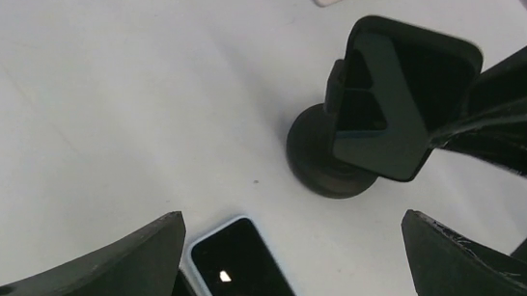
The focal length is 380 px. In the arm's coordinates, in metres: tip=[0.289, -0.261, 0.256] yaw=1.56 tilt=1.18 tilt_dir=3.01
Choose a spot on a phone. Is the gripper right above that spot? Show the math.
Phone: at (232, 263)
Going straight down, the gripper lands at: (228, 250)
Gap right in the image ≈ 0.003 m
Gap up in the image ≈ -0.012 m
Image right, in the arm's axes = (cos(yaw), sin(yaw)) = (cos(1.56), sin(1.56)) = (0.011, 1.000)
Image up, in the arm's axes = (-sin(yaw), cos(yaw)) = (-1.000, 0.011)
Move = gap right * image right + gap up * image up = 0.003 * (0.011, 1.000) + (-0.012) * (-1.000, 0.011) = (0.012, 0.003) m
Goal = tip + move = (0.289, -0.261) + (0.012, 0.003) = (0.301, -0.258) m
Distance to move = sqrt(0.012^2 + 0.003^2) = 0.012 m
Lined up (within 0.02 m)? 0.012 < 0.02, so yes
